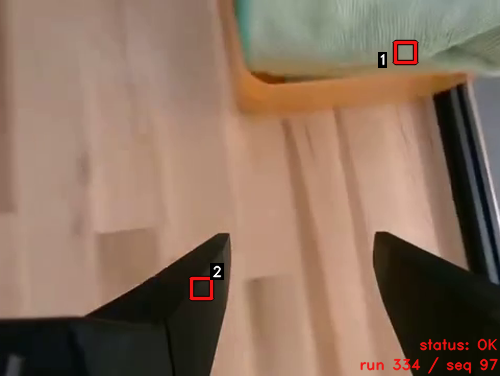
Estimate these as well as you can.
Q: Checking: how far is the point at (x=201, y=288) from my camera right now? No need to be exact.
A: 8 cm.
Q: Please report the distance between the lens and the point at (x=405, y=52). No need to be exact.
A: 18 cm.
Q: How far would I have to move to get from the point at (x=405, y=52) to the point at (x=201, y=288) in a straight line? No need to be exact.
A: 17 cm.
